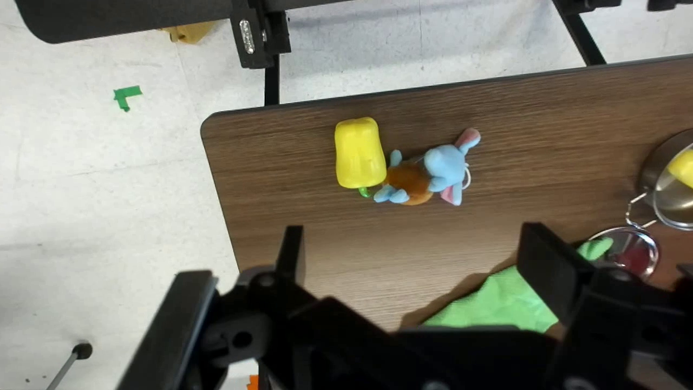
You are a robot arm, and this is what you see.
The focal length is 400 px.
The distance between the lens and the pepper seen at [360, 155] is 0.29m.
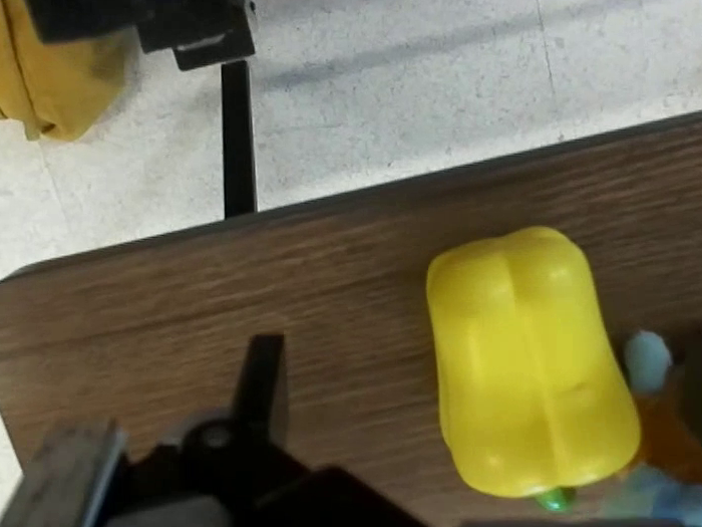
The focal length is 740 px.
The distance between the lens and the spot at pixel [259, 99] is 0.82m.
